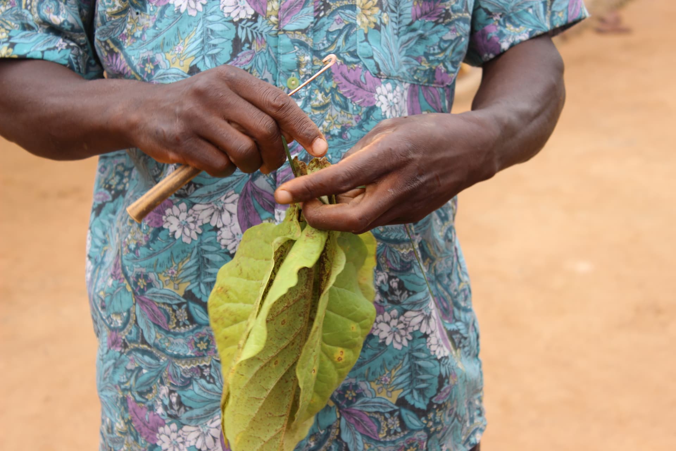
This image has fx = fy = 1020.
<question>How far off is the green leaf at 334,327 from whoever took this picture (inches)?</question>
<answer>~36.3 inches.</answer>
